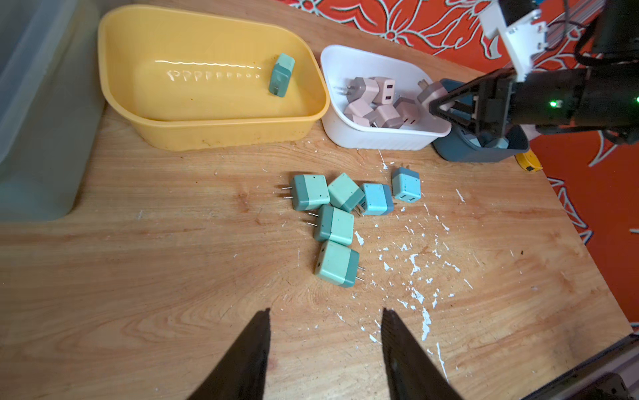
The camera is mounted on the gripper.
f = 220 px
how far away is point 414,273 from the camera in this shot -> 33.1 cm
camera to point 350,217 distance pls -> 29.9 cm
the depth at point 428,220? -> 38.3 cm
